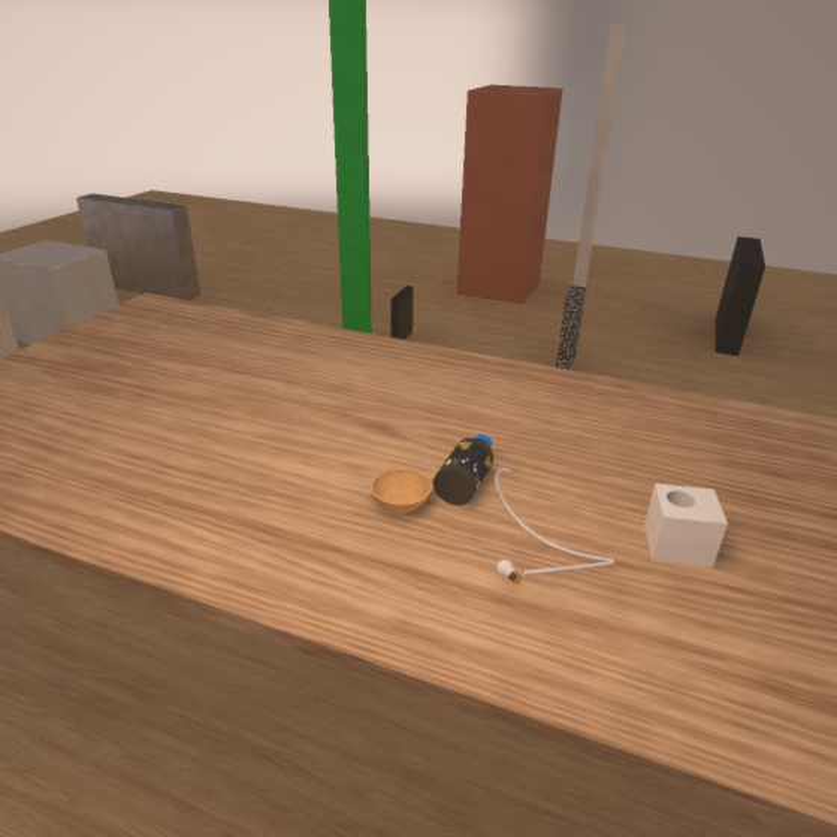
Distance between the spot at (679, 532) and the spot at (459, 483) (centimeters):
29
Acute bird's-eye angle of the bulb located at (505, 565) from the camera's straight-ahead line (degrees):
33
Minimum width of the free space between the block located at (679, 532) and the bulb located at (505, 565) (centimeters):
18
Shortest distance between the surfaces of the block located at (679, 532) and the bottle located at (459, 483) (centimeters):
23
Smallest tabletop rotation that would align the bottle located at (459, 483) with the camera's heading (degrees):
23
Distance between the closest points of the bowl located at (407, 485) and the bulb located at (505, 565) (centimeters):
14
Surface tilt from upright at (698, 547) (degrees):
0
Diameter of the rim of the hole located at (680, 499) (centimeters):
3
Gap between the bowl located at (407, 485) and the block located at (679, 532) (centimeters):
29
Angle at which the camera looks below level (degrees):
31
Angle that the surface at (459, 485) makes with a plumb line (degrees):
1
